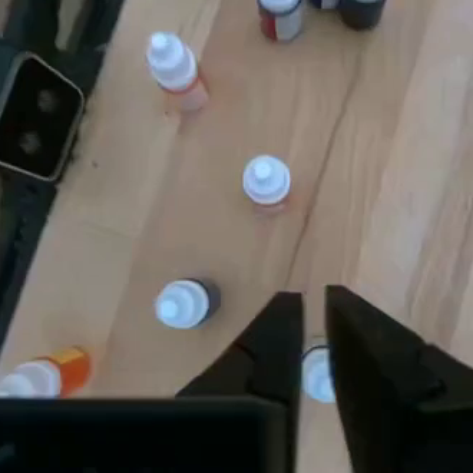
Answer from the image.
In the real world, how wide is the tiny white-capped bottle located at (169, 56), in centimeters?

2 centimeters

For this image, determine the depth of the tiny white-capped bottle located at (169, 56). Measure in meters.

0.17 meters

